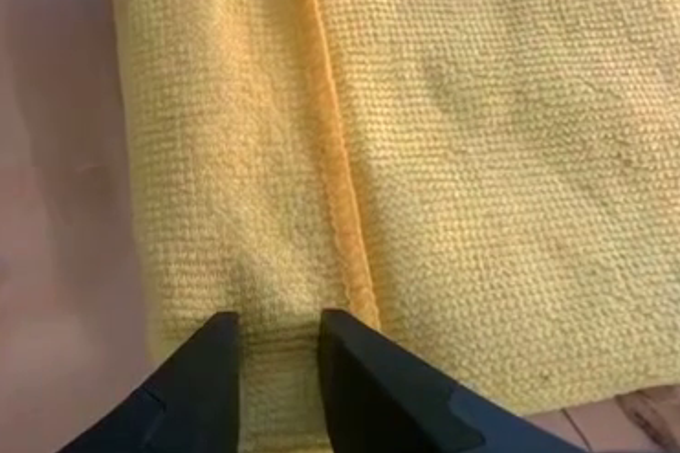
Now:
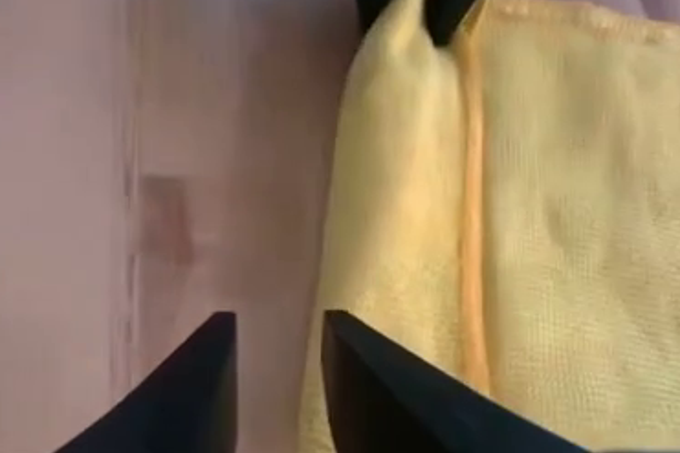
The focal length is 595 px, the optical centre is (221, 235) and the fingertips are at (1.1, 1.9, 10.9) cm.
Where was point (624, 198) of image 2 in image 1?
[519, 24]
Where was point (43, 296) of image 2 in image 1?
out of view
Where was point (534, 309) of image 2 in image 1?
[429, 207]
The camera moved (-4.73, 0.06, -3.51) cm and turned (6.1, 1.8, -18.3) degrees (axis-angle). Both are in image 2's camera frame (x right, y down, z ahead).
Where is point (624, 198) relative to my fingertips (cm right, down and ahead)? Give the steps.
Match in image 1: (519, 24)
Lens distortion: small
Without the rotation = (519, 24) rotated by (-6.1, -1.8, 18.3) degrees = (529, 191)
Shift in x = 529 − 624 = -95 px
Pixels from centre = 529 − 221 = 308 px
Depth = (focal length × move right − pixels from centre × move ahead) ÷ shift = (595 × (-4.73) − 308 × (-3.51)) ÷ (-95) = (-2814.35 − (-1081.08)) ÷ (-95) = -1733.27 ÷ (-95) = 18.2 cm
Right of the camera ≈ 12.5 cm
Down from the camera ≈ -1.1 cm
From the fingertips = (right, down, depth) − fingertips = (12.5, -1.1, 18.2) − (1.1, 1.9, 10.9) = (11.4, -3.0, 7.3) cm
Between the fingers? no
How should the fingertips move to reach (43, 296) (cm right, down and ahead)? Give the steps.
Match in image 1: out of view, so can't triangulate
Estimated depth ≈ 14.5 cm
Right of the camera = (x − centre x) × depth ÷ focal length = (43 − 221) × 14.5 ÷ 595 = -4.3 cm
Down from the camera = (y − centre y) × depth ÷ focal length = (296 − 235) × 14.5 ÷ 595 = 1.5 cm
From the fingertips = (right, down, depth) − fingertips = (-4.3, 1.5, 14.5) − (1.1, 1.9, 10.9) = (-5.4, -0.4, 3.6) cm
Between the fingers? no
